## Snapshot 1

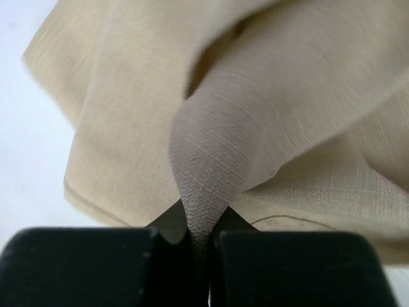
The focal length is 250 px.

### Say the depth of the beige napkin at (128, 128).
Roughly 0.176 m.

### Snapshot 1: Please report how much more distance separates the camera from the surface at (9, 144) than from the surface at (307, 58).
The surface at (9, 144) is 0.151 m farther back.

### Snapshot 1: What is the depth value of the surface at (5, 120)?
Looks like 0.258 m.

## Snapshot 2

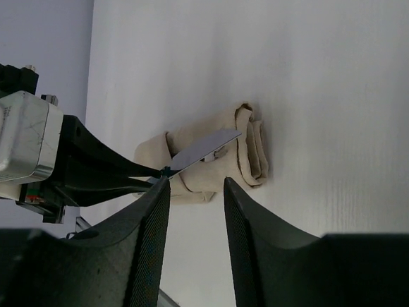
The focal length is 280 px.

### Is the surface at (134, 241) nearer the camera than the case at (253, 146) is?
Yes.

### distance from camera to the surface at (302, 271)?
Roughly 0.043 m from the viewpoint.

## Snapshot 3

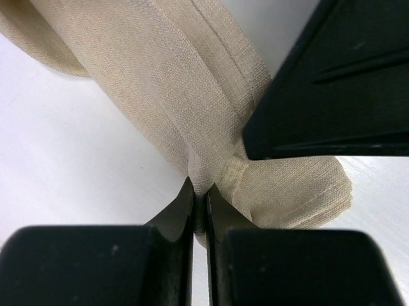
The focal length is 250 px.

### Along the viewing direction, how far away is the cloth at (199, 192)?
0.125 m or so.

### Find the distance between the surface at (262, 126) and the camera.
It's roughly 0.094 m from the lens.

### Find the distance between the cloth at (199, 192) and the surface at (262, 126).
That's roughly 0.049 m.

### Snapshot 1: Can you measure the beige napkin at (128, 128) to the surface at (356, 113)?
It's about 0.140 m.

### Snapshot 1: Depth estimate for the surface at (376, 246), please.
Depth: 0.032 m.

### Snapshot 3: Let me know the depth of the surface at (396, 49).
Approximately 0.066 m.

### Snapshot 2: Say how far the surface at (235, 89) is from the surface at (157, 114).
The distance is about 0.176 m.

